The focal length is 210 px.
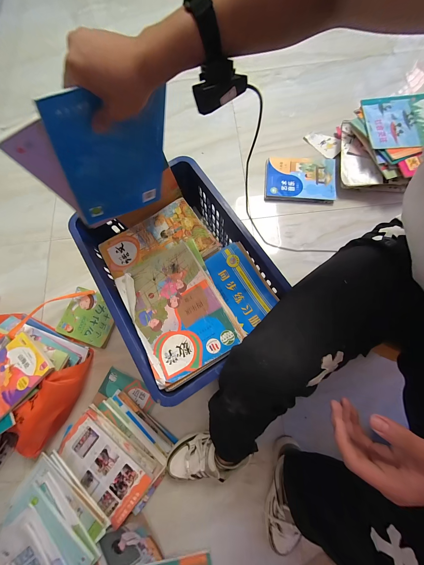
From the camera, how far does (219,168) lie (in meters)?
0.897

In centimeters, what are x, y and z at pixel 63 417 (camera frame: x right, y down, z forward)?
(-43.9, 39.9, 61.3)

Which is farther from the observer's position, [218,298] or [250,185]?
[250,185]

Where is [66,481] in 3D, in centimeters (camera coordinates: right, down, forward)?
(-42.1, 57.5, 59.9)

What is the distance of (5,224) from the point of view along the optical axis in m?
0.857

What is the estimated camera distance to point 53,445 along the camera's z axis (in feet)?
2.051

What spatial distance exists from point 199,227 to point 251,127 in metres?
0.719

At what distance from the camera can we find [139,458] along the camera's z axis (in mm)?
581

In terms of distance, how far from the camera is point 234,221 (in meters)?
0.474

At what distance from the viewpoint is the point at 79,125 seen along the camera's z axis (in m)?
0.291

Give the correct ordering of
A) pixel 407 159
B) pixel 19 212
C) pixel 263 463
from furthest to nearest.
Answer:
pixel 19 212 → pixel 407 159 → pixel 263 463

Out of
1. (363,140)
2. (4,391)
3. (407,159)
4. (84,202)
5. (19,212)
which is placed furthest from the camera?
(19,212)

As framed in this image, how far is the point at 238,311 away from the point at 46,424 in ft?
2.058

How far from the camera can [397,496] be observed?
0.197m

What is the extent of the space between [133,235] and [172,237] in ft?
0.347

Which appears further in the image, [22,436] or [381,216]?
[381,216]

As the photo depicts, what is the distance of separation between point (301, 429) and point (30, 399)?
2.526 feet

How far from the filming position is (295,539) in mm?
521

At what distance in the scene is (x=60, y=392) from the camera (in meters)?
0.579

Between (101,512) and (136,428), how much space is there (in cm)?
21.7

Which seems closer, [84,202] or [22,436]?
[84,202]

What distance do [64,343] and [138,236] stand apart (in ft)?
1.536

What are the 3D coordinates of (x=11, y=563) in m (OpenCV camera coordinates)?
(-0.523, 0.736, 0.543)
